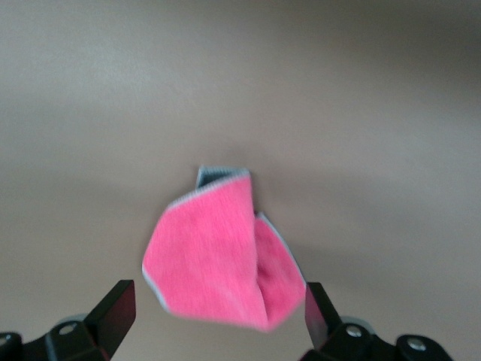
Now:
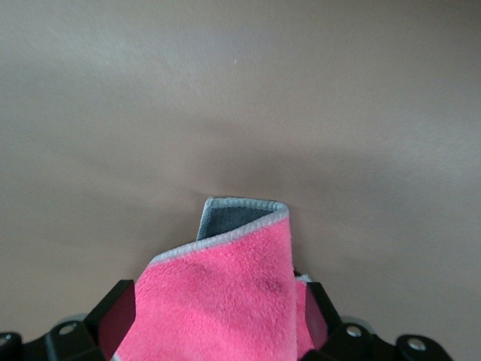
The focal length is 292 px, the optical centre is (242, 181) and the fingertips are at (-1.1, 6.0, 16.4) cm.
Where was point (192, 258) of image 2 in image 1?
[192, 202]
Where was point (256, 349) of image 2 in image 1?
[232, 255]
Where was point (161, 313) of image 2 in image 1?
[173, 242]
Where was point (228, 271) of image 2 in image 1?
[214, 208]
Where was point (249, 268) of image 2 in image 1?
[226, 205]
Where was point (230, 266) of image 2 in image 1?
[215, 205]
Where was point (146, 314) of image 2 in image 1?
[164, 244]
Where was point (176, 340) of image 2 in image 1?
[183, 259]
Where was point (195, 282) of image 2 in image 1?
[194, 218]
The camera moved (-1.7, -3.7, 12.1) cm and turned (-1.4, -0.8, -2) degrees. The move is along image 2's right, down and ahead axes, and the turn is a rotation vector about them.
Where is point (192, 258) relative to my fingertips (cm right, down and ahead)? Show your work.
Match in image 1: (192, 202)
Lens distortion: small
With the camera's turn undone = (192, 202) rotated by (1.4, 0.8, 2) degrees = (196, 193)
Parallax in y = 193 - 258 = -65 px
Pixels from centre = 193 - 181 = 12 px
Depth = (focal length * move down - pixels from centre * move ahead) / parallax = (292 * (-3.7) - 12 * 12.1) / (-65) = (-1080.4 - 145.2) / (-65) = -1225.6 / (-65) = 18.9 cm
Right of the camera = (x - centre x) * depth / focal length = (192 - 242) * 18.9 / 292 = -3.2 cm
Down from the camera = (y - centre y) * depth / focal length = (258 - 181) * 18.9 / 292 = 5.0 cm
From the fingertips = (right, down, depth) - fingertips = (-3.2, 5.0, 18.9) - (-1.1, 6.0, 16.4) = (-2.1, -1.0, 2.5) cm
Between the fingers? no
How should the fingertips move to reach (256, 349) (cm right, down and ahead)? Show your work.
Match in image 1: (232, 255)
Lens distortion: small
With the camera's turn undone = (232, 255) rotated by (1.4, 0.8, 2) degrees = (234, 247)
Parallax in y = 247 - 349 = -102 px
Pixels from centre = 247 - 181 = 66 px
Depth = (focal length * move down - pixels from centre * move ahead) / parallax = (292 * (-3.7) - 66 * 12.1) / (-102) = (-1080.4 - 798.6) / (-102) = -1879 / (-102) = 18.4 cm
Right of the camera = (x - centre x) * depth / focal length = (256 - 242) * 18.4 / 292 = 0.9 cm
Down from the camera = (y - centre y) * depth / focal length = (349 - 181) * 18.4 / 292 = 10.6 cm
From the fingertips = (right, down, depth) - fingertips = (0.9, 10.6, 18.4) - (-1.1, 6.0, 16.4) = (2.0, 4.6, 2.0) cm
Between the fingers? no
